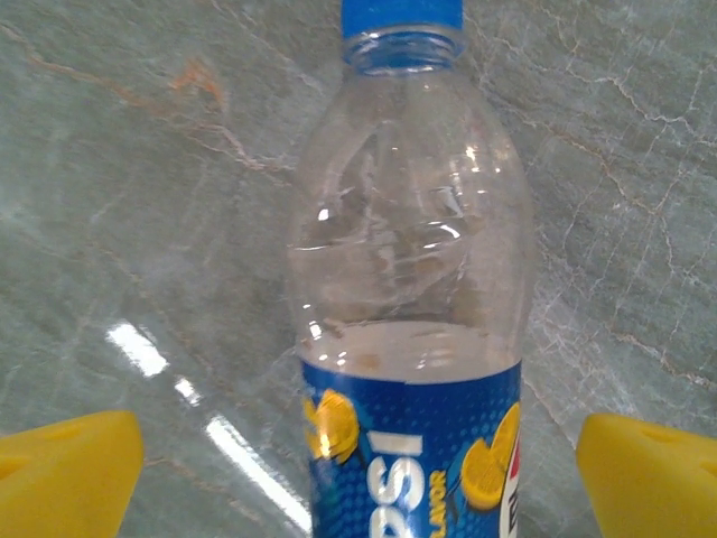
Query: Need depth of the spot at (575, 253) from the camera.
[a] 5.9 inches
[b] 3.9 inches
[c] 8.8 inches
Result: [a] 5.9 inches
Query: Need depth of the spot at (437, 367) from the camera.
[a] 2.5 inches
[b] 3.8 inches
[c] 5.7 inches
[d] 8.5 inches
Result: [b] 3.8 inches
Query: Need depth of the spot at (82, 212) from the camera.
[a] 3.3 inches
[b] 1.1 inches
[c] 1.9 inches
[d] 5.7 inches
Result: [d] 5.7 inches
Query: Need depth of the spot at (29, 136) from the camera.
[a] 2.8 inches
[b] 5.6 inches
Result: [b] 5.6 inches
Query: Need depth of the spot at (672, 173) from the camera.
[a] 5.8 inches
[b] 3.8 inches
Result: [a] 5.8 inches
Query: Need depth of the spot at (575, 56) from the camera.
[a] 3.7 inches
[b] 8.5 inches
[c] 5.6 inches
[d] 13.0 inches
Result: [c] 5.6 inches
